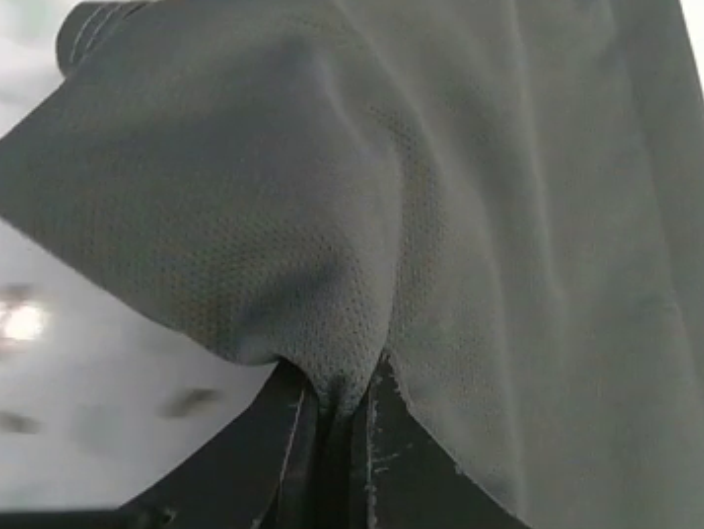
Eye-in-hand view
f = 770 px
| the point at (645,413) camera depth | 24.4 cm. |
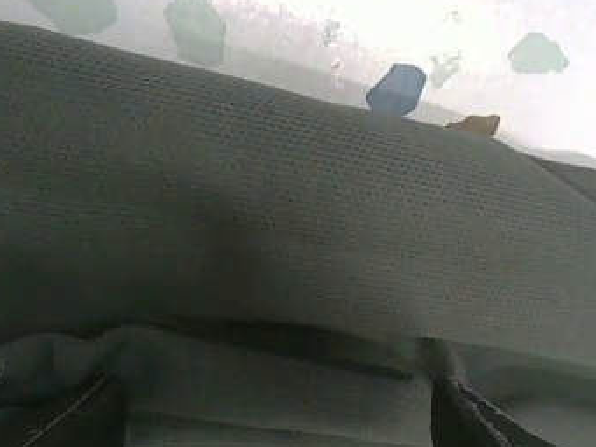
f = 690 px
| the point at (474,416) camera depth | 11.3 cm. |
